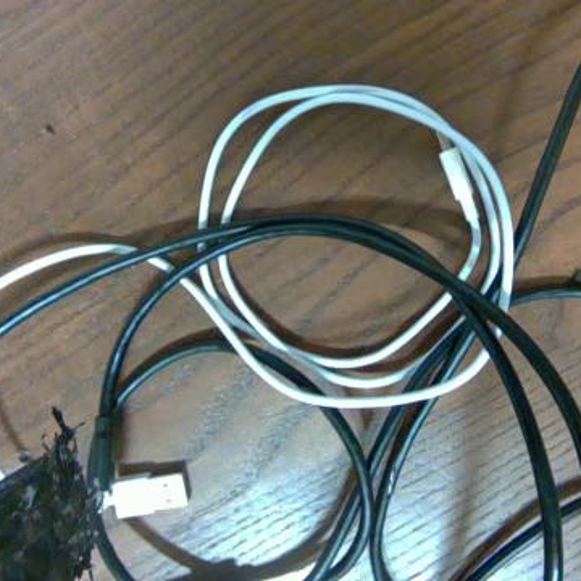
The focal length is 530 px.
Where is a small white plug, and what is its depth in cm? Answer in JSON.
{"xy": [141, 494], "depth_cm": 19.2}
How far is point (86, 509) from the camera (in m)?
0.10
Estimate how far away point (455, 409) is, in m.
0.19
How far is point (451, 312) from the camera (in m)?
0.19
